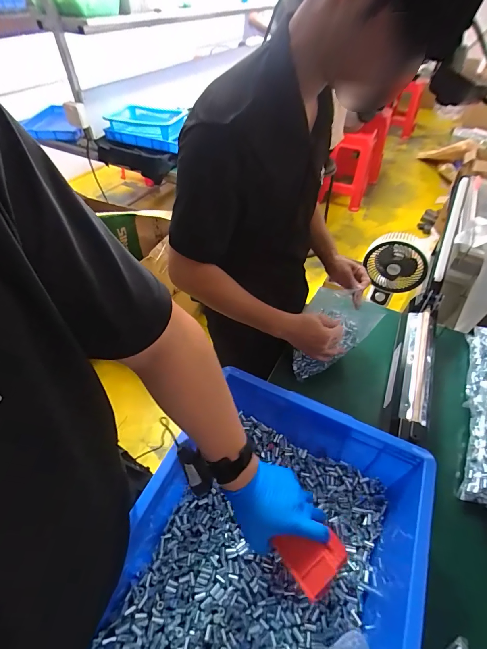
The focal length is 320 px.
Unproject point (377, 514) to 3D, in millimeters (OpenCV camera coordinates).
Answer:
(218, 308, 525)

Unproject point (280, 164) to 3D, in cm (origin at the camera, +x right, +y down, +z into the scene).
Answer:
(5.6, -24.2, 49.0)

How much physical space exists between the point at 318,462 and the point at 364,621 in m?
0.21

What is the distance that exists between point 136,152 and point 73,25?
0.44m

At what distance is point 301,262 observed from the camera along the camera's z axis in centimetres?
71.6

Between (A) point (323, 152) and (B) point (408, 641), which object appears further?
(A) point (323, 152)

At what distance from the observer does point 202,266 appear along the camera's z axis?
1.787 feet

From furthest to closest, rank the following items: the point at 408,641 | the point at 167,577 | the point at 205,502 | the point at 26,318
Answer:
the point at 205,502 → the point at 167,577 → the point at 408,641 → the point at 26,318

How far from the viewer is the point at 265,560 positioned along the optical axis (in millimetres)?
512

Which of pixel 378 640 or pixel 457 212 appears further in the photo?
pixel 457 212

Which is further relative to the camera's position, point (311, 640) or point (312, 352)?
point (312, 352)

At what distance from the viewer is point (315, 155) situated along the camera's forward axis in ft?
1.99

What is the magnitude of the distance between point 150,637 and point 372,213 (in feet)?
8.87

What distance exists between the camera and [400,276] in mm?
1156

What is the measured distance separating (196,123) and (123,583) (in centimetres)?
64.7

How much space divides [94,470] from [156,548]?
0.21 m

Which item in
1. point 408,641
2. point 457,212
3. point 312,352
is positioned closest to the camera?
point 408,641

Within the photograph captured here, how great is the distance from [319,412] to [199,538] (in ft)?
0.92

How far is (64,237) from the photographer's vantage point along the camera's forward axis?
0.660 ft

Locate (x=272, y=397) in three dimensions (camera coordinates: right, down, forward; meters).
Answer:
(0.049, 0.123, 0.544)

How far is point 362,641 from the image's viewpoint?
0.43m

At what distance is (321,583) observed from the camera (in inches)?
16.13

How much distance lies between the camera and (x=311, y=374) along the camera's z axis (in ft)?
2.49
